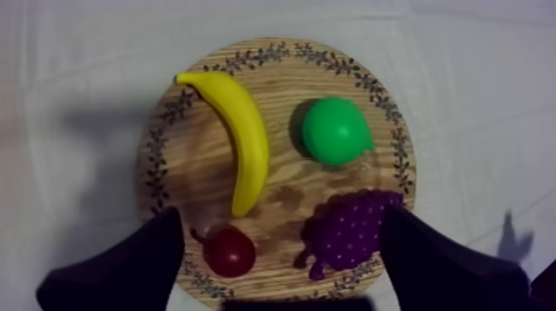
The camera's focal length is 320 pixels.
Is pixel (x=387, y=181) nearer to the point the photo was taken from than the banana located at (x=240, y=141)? no
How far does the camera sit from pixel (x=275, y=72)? 34.9 centimetres
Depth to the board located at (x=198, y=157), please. 33.3 centimetres
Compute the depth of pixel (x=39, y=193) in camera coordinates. 29.4 centimetres
